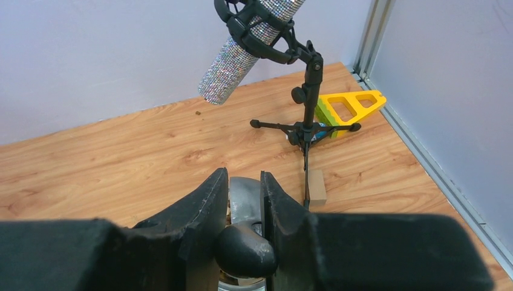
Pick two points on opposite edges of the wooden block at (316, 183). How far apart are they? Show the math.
Physical span ≈ 5.5 cm
Edge pixels: (316, 169), (318, 206)
Span in the image = √((318 - 316)² + (206 - 169)²) = 37 px
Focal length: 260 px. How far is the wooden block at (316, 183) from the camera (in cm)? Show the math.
Distance = focal length × physical span / span in the image = 260 × 5.5 / 37 = 38.6 cm
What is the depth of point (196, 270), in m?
0.076
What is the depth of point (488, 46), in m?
0.329
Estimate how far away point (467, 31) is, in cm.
34.9
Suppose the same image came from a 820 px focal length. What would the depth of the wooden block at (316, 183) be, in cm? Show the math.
Distance = focal length × physical span / span in the image = 820 × 5.5 / 37 = 121.9 cm
